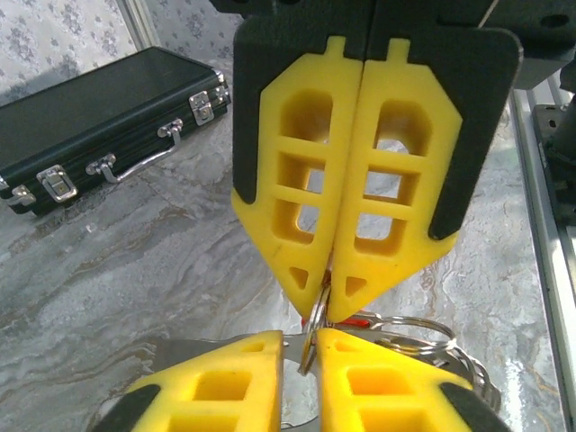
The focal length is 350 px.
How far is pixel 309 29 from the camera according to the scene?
0.068 m

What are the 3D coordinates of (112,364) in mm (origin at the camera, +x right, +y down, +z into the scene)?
(-141, 117, 275)

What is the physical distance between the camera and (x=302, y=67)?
0.233 feet

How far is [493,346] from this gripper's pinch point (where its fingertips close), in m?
0.221

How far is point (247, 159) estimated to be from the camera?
8.1cm

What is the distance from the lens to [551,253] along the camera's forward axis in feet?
0.980

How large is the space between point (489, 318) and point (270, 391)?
0.258 m

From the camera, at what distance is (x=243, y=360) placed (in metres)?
0.073

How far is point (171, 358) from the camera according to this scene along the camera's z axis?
10.76 inches

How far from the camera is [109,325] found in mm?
300

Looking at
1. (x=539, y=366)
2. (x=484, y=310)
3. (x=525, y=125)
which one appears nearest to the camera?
(x=539, y=366)

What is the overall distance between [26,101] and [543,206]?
64.1 centimetres

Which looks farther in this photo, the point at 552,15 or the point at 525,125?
the point at 525,125

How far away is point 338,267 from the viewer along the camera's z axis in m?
0.085

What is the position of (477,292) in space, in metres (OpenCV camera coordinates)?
(0.149, 0.061, 0.282)

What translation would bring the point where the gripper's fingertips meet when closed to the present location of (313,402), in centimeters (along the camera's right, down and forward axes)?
(1.3, 9.2, 14.7)

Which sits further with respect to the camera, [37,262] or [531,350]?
[37,262]

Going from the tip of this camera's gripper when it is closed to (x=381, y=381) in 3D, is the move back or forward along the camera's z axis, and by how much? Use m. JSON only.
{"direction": "back", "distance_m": 0.020}

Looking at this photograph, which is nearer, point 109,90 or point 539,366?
point 539,366

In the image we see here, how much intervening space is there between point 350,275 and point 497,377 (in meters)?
0.218

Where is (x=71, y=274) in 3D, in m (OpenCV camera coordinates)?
(-0.217, 0.057, 0.344)

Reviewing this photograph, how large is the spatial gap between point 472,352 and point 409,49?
250 mm

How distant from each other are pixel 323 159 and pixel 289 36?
2.5 cm

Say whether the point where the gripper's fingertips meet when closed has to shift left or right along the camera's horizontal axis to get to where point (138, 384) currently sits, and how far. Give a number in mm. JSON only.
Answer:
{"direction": "left", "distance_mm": 30}

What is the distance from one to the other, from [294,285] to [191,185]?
35.4cm

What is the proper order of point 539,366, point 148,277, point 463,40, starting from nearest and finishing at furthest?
point 463,40
point 539,366
point 148,277

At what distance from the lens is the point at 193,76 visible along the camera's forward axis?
47.1 centimetres
